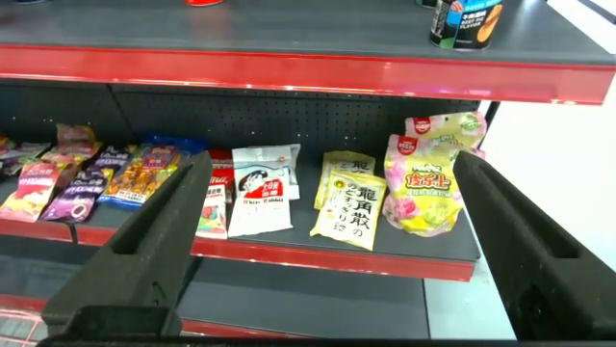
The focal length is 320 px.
What distance is the back panel @ column 288, row 121 from the camera at? A rough figure will do.
About 31 inches from the camera.

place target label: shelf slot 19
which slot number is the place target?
Slot 19

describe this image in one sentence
A wrist or gripper camera view of a store-style shelf with red edges holding colorful packaged snack bags, with dark gripper fingers at the left and right.

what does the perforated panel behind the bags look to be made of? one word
Metal

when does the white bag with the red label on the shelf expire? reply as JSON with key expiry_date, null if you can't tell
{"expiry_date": null}

depth check: the point at column 212, row 86 beyond the point at column 87, row 331? Return a boolean.
True

